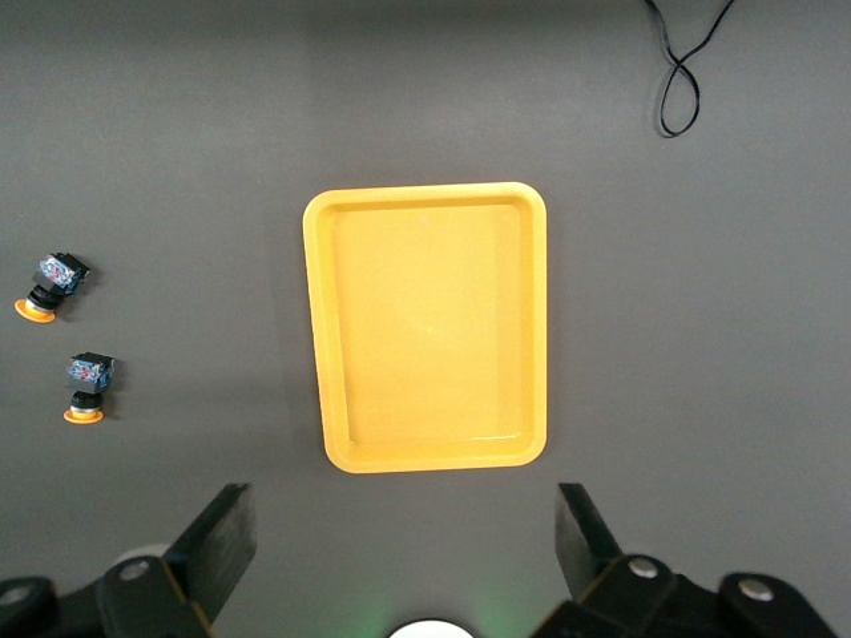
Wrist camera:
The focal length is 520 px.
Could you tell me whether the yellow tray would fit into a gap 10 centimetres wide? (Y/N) N
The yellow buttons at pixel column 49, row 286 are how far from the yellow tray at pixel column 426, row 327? 43.0 centimetres
